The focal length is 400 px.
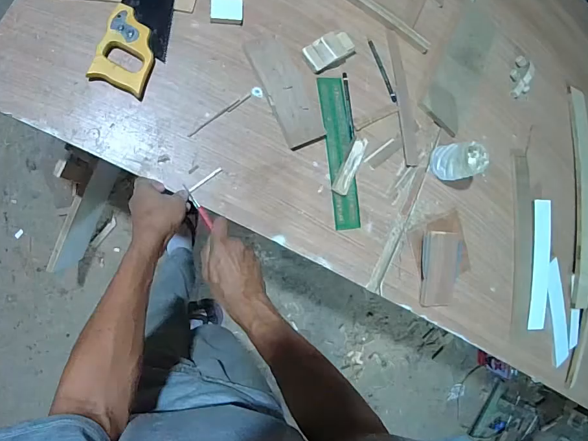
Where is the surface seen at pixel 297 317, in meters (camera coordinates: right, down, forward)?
(0.019, 0.347, 1.418)

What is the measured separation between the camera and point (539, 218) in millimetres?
776

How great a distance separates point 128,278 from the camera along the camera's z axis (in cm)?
41.1

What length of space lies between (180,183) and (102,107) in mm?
175

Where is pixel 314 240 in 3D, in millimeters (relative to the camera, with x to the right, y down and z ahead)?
(32, 32, 636)

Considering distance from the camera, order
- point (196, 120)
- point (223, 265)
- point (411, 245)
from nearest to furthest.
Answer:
point (223, 265)
point (196, 120)
point (411, 245)

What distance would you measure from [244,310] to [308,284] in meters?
0.951

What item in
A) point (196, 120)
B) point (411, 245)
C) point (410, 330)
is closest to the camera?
point (196, 120)

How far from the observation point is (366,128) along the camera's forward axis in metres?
0.664

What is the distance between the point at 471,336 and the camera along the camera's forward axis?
2.411 ft

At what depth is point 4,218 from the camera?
1.137 m

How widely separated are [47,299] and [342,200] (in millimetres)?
1105

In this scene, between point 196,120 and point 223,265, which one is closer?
point 223,265

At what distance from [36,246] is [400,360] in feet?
4.874

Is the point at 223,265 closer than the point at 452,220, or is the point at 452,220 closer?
the point at 223,265

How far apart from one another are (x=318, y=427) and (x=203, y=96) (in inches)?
19.29

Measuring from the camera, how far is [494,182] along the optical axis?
76.0 centimetres

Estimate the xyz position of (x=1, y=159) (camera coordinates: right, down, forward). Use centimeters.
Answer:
(-103.6, -24.4, 114.1)

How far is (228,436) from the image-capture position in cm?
33.6

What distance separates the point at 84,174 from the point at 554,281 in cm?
117.3

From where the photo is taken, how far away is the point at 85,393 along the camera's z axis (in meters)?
0.307

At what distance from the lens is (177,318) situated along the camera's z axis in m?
0.879
